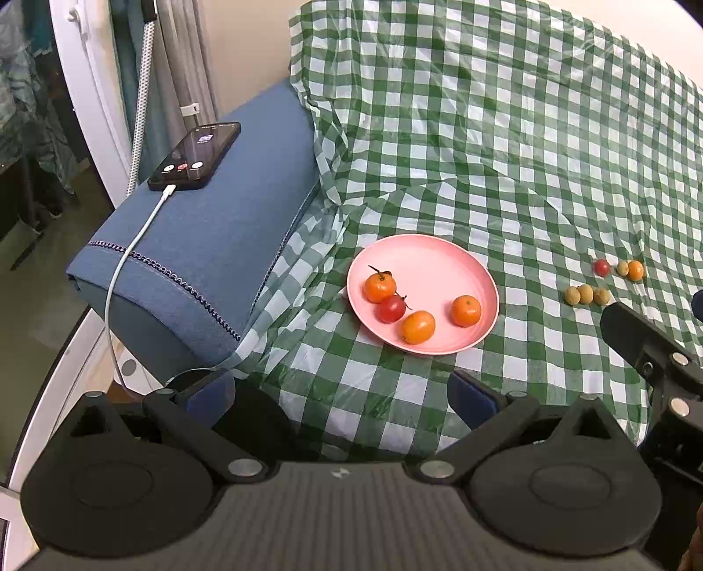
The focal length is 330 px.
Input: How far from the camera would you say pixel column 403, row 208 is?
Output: roughly 54.0 centimetres
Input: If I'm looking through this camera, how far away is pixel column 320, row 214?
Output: roughly 50.0 centimetres
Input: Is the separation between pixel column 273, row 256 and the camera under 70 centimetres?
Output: yes
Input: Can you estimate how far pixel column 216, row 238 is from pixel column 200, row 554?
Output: roughly 30.2 centimetres
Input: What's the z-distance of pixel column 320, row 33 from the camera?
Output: roughly 52.8 centimetres
